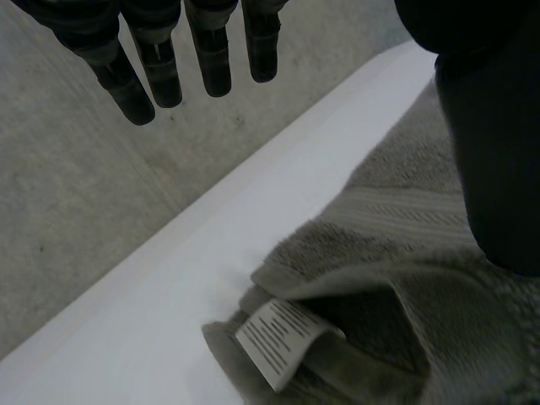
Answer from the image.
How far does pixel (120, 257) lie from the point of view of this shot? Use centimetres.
58.9 centimetres
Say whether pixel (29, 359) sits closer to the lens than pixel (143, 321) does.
nope
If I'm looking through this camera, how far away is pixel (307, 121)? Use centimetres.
67.9 centimetres
